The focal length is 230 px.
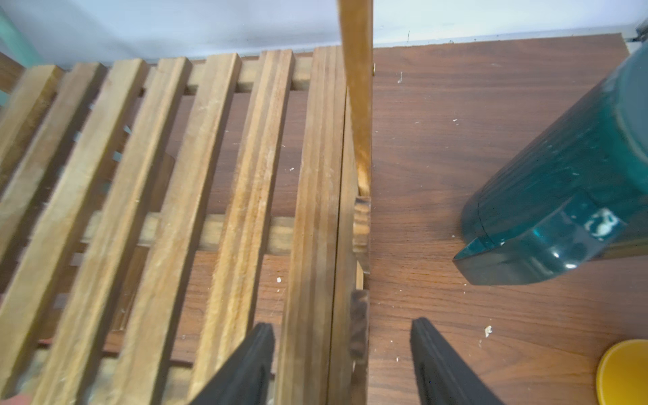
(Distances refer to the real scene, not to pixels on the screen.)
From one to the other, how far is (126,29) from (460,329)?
62.8 cm

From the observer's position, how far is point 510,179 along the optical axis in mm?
164

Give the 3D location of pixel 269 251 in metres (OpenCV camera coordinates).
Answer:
(-0.033, 0.022, 0.115)

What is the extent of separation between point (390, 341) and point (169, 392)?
0.19 meters

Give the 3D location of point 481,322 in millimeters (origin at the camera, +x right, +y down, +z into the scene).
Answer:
(145, 110, 225)

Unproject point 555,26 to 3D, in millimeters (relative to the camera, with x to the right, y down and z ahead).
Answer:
(314, -238, 323)

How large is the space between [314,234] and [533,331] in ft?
0.81

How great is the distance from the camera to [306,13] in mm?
339

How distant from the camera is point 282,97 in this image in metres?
0.14

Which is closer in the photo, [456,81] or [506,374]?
[506,374]

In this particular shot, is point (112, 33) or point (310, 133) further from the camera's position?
point (112, 33)

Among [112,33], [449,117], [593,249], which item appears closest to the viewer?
[593,249]

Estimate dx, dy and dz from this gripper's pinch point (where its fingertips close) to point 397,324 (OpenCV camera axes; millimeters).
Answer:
(64, 65, 139)

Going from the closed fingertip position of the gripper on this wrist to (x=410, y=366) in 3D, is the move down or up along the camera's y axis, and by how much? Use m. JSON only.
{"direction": "down", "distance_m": 0.098}

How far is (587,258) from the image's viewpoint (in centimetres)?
10.5

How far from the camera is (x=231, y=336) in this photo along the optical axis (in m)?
0.10

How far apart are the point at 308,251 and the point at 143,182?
104mm

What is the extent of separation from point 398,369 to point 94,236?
0.838 feet

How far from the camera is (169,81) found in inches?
5.85

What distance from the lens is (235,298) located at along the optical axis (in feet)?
0.33

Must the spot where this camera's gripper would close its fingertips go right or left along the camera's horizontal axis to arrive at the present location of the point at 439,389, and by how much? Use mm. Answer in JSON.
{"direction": "right", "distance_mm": 31}

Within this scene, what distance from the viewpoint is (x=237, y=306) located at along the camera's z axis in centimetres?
10.0

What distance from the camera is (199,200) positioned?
12.3 centimetres

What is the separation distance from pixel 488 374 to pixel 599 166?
202 mm

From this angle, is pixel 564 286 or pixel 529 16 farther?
pixel 529 16

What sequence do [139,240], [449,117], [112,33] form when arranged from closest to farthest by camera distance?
[139,240]
[449,117]
[112,33]

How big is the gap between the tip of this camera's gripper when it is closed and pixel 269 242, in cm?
5.1
